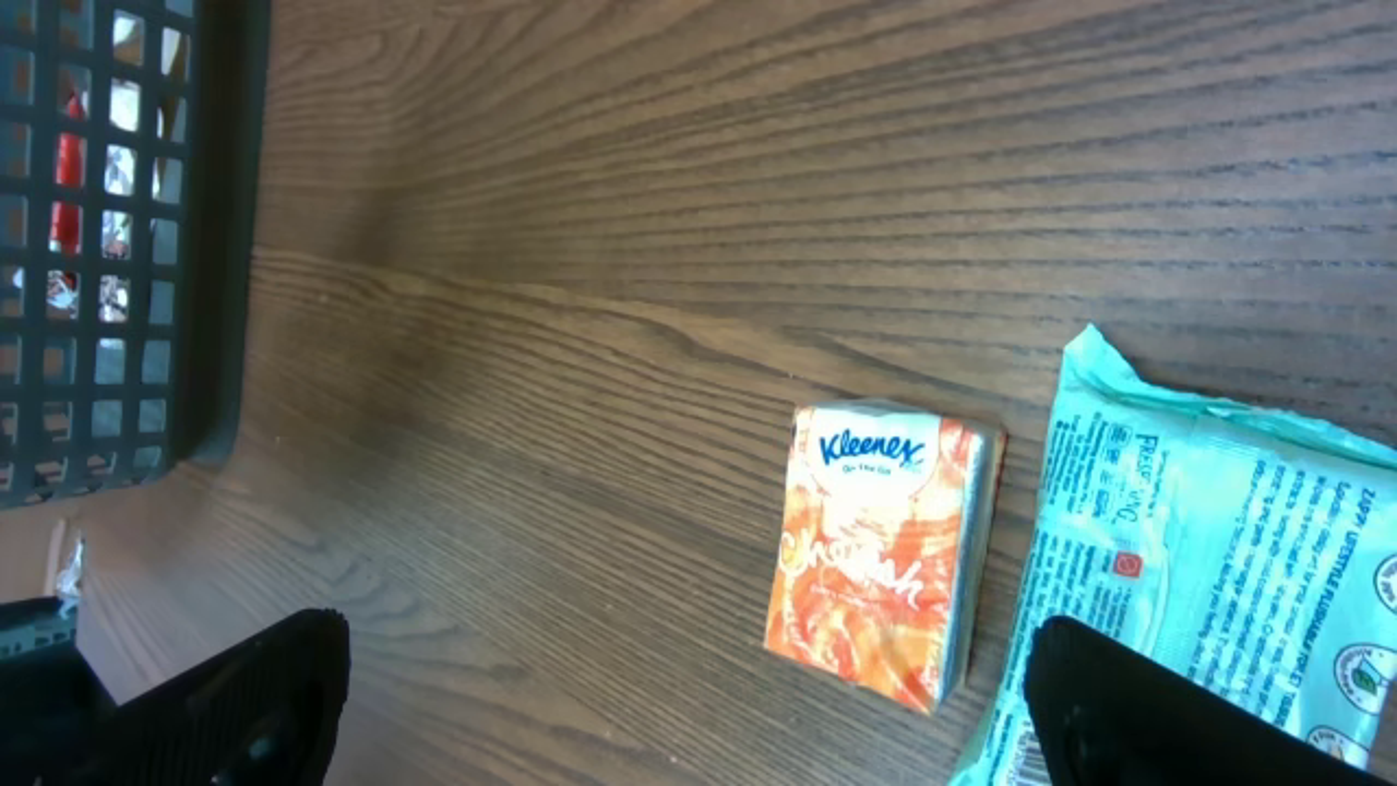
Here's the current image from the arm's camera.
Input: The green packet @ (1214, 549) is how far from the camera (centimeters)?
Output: In this image, the depth of the green packet @ (1214, 549) is roughly 14.1 cm.
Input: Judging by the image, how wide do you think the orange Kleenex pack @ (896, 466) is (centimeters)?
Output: Width-wise, the orange Kleenex pack @ (896, 466) comes in at 5.2 cm.
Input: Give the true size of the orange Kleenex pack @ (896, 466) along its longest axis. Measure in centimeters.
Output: In the real world, the longest dimension of the orange Kleenex pack @ (896, 466) is about 7.5 cm.
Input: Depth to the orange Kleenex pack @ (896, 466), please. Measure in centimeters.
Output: The depth at the orange Kleenex pack @ (896, 466) is 17.9 cm.
